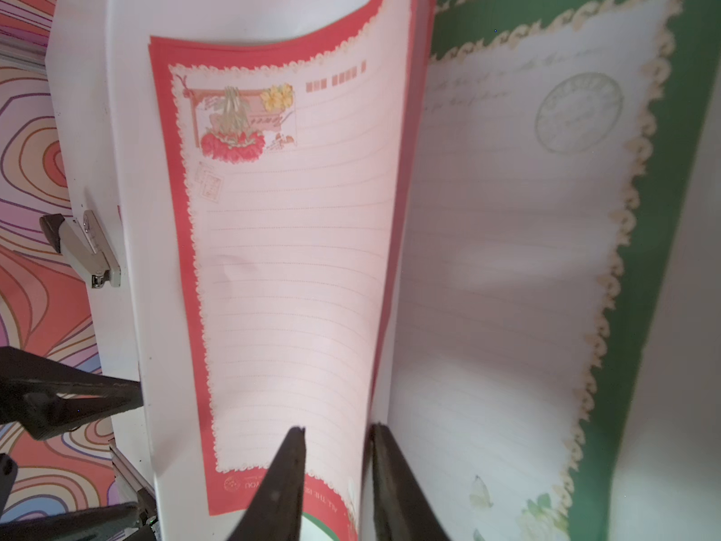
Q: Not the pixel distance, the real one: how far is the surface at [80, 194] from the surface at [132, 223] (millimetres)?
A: 511mm or so.
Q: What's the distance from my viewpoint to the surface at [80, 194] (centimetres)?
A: The camera is 48.4cm from the surface at [80, 194].
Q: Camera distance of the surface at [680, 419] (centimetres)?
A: Somewhere near 8.9cm.
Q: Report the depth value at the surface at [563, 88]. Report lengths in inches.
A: About 3.7in from the camera.
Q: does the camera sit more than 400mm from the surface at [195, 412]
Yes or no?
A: No.
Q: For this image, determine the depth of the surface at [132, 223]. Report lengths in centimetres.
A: Depth: 14.2cm.
